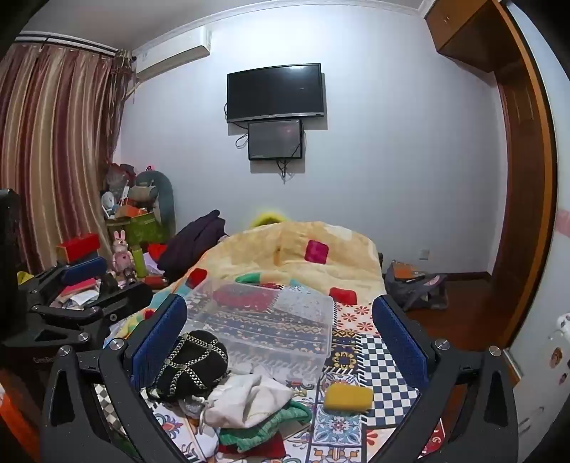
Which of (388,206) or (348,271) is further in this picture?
(388,206)

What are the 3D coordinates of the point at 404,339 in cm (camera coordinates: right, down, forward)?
(5.5, 4.5, 7.7)

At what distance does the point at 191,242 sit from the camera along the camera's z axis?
95.3 centimetres

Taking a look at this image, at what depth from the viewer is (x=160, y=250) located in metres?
1.156

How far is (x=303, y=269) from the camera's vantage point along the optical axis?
72.4 centimetres

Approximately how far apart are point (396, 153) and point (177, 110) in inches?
72.73

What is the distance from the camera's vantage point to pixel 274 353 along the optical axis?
0.861 feet

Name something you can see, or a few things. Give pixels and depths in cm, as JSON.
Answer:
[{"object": "smaller screen", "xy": [275, 139], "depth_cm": 144.4}, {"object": "television", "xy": [276, 93], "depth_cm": 133.4}, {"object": "yellow quilt", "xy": [303, 255], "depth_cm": 81.5}]

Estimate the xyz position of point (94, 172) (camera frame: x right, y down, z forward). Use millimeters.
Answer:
(-1659, -570, 1400)

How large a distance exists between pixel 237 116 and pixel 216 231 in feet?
3.076

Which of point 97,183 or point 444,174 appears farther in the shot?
point 97,183

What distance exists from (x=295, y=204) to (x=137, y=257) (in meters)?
1.141

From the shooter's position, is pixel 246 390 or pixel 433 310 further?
pixel 433 310

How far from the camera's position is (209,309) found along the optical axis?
0.431m

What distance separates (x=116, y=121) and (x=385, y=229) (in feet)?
8.991

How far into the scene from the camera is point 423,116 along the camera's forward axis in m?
1.220

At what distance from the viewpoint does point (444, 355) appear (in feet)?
0.183

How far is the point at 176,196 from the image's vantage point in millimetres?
1806
